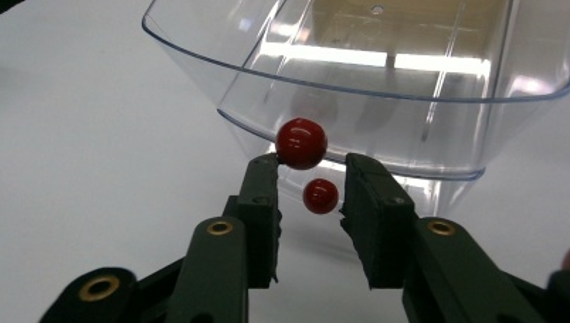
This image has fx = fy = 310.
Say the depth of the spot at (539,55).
23.3 centimetres

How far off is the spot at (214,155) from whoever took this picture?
22.1 centimetres

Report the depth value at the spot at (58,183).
22.6 centimetres

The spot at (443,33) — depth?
25.8 centimetres

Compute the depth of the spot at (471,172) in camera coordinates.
18.2 centimetres

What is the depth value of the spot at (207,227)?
6.9 centimetres

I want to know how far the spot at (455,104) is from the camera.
21.5 centimetres

